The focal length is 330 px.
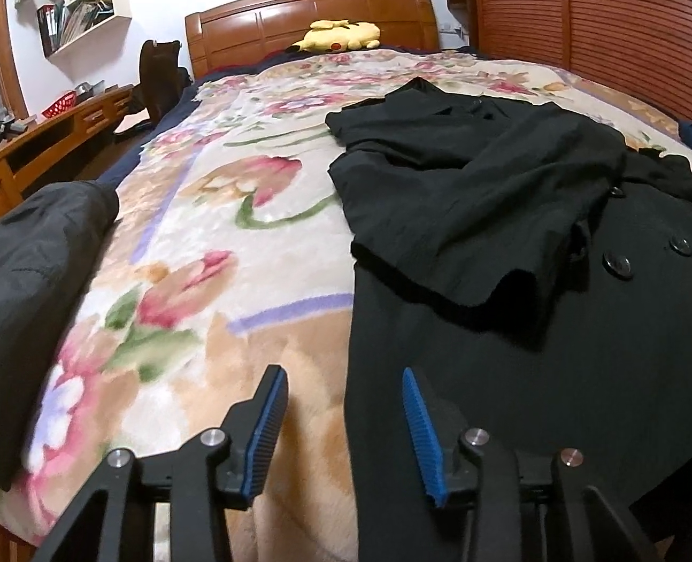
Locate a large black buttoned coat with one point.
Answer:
(564, 267)

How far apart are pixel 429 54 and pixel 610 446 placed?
6.182 feet

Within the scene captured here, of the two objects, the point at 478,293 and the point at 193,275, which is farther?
the point at 193,275

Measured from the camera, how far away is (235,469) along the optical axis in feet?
0.211

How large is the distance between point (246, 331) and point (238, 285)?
4.7 cm

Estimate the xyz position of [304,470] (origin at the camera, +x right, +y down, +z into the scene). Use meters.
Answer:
(-0.016, 0.071, 0.108)

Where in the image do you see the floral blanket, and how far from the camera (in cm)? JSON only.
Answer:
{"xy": [222, 235], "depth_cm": 27.1}

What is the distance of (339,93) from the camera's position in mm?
718

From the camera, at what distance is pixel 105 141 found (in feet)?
4.016

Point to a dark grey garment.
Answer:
[3, 299]

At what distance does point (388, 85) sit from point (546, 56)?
2.876 ft

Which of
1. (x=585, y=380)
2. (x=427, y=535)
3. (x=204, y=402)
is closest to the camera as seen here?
(x=427, y=535)

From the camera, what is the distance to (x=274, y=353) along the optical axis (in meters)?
0.148

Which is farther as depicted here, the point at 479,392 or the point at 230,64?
the point at 230,64

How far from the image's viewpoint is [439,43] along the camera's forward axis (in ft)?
5.603

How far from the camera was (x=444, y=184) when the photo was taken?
0.823 feet

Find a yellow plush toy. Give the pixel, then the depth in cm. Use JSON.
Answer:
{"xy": [340, 37], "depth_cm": 135.2}

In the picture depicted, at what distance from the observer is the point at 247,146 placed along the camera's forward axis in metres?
0.469

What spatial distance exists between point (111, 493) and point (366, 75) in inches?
49.48

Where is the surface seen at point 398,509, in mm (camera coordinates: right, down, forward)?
(17, 75, 88)

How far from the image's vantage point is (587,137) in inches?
10.63
